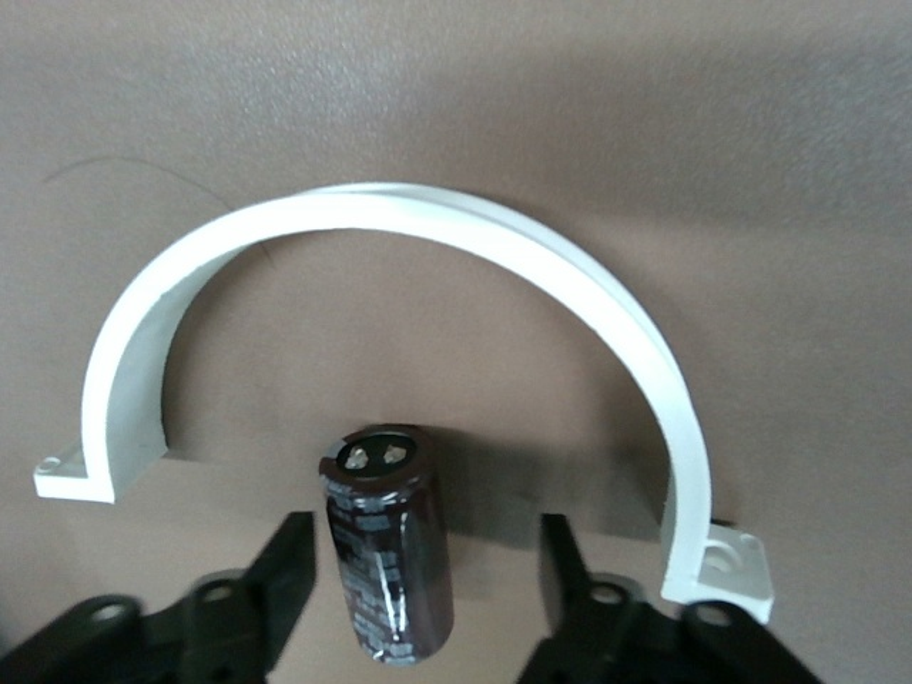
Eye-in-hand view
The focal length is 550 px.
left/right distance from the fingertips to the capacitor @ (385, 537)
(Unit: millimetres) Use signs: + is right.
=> -8
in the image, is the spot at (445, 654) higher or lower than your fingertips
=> lower
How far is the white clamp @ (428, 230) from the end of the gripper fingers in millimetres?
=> 103
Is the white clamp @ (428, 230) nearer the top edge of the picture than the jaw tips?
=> yes
